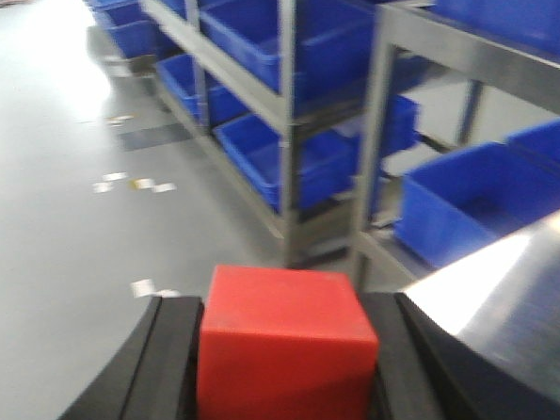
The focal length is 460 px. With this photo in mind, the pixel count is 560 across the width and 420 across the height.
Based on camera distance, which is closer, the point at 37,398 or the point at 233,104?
the point at 37,398

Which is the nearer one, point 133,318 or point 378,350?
point 378,350

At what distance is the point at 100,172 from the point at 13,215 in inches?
14.36

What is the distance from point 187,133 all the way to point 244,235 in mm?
789

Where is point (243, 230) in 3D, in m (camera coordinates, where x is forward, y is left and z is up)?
(1.660, 0.131, -0.071)

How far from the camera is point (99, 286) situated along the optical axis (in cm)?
142.4

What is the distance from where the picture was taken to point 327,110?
1274mm

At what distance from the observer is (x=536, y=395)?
7.4 cm

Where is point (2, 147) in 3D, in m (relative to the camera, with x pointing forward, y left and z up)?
(2.035, 1.216, 0.275)

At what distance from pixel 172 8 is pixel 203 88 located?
34.6 cm

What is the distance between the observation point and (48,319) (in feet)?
4.330

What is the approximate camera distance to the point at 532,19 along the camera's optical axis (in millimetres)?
675

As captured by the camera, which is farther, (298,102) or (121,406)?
(298,102)

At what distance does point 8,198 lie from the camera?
5.743 feet

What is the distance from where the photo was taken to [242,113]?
202.6 cm

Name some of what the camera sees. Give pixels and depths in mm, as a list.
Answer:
- red cube [286,357]: 88 mm

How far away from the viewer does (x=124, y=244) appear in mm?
1578

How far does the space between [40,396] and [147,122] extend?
56.55 inches
